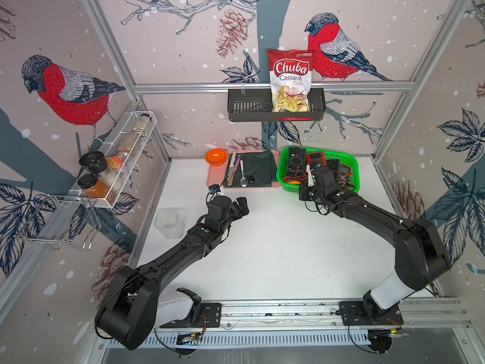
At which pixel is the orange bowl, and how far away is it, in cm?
(214, 157), 117.9 cm
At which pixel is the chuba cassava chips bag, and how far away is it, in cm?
(289, 72), 82.9 cm
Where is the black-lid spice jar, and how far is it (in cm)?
(95, 162), 62.7 cm
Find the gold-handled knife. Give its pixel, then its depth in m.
(230, 183), 1.106 m
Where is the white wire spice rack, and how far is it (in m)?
(102, 182), 0.635 m
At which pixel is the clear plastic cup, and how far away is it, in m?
(168, 221), 0.905 m
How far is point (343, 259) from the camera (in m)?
0.88
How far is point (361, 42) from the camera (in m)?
0.85
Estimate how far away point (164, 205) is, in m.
1.04
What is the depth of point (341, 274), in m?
0.84
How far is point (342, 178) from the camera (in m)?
1.03
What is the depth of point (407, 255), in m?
0.45
